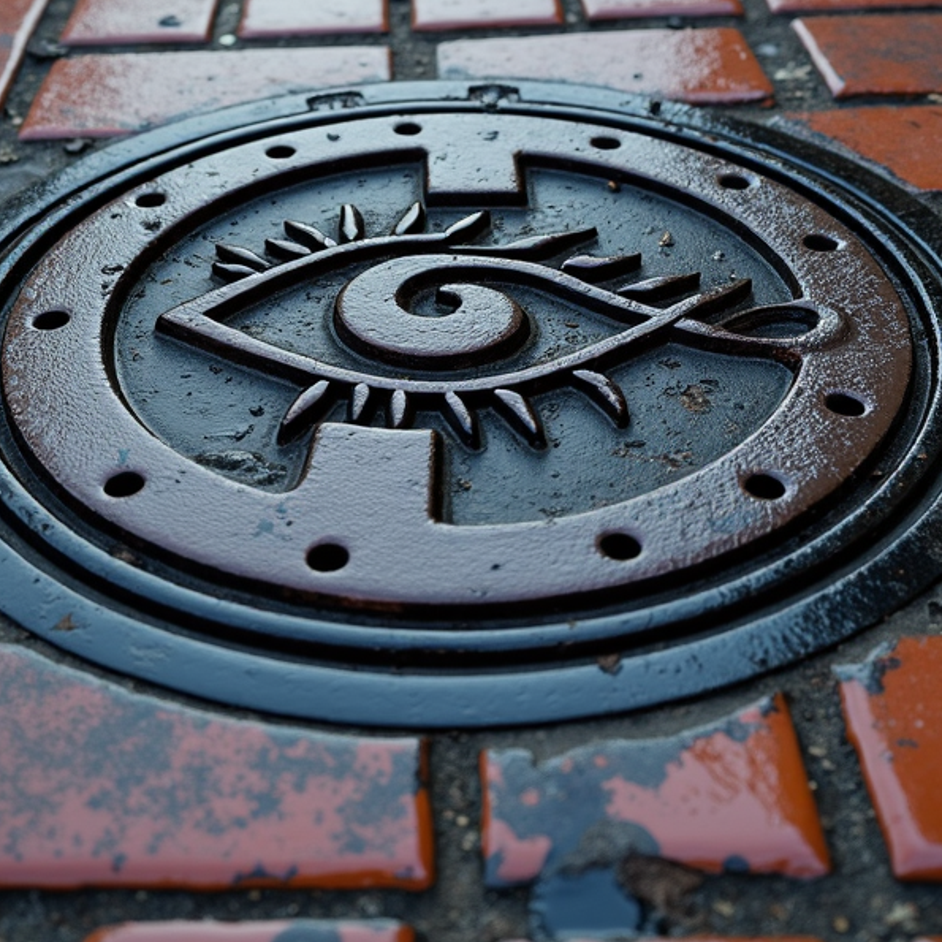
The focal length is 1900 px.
closer one (the glossy wet brick seen at column 660, row 803, the metal manhole cover seen at column 455, row 409): glossy wet brick
estimated depth of the spot at pixel column 830, row 296 (cm): 95.2
true distance the metal manhole cover seen at column 455, row 409 to the glossy wet brick seen at column 660, row 803 (cm): 21.7
the spot at pixel column 425, row 301 depth (cm): 95.1
real distance the spot at pixel column 425, row 301 to the spot at pixel column 98, row 431 (cm): 17.7
sensor-to-spot at pixel column 98, row 431 distance (cm): 88.0
